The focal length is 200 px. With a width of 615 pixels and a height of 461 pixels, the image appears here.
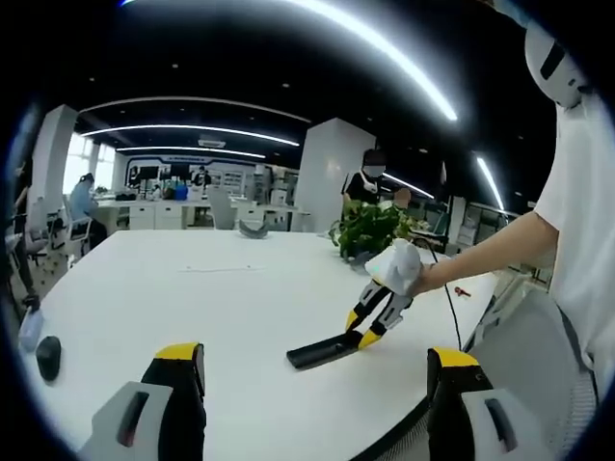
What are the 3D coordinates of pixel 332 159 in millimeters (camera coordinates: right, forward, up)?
(345, 2808, 1029)

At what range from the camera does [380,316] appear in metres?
0.310

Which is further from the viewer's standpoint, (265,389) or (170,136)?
(170,136)

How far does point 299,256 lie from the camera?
836 mm

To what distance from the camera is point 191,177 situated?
4.183 metres

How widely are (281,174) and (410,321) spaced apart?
4571mm

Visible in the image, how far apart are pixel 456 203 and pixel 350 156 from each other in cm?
346.5

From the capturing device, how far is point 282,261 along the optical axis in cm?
73.8

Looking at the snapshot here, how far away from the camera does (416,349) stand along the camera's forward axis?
1.018 ft

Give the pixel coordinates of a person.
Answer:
(371, 178)

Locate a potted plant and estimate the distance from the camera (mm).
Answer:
(367, 230), 837 mm

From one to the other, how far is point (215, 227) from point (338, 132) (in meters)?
2.264

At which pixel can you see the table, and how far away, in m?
(193,298), 0.398 m

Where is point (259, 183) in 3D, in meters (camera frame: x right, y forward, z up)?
(-0.793, 3.260, 0.780)

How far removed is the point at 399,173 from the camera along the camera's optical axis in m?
3.830

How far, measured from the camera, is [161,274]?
1.525 feet

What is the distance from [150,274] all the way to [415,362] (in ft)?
2.242

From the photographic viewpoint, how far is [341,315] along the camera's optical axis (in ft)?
1.402

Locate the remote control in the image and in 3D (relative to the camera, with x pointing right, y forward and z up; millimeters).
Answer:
(323,349), at (25, 299, -199)

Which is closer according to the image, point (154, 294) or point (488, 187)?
point (154, 294)

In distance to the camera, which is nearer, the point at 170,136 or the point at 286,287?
the point at 286,287
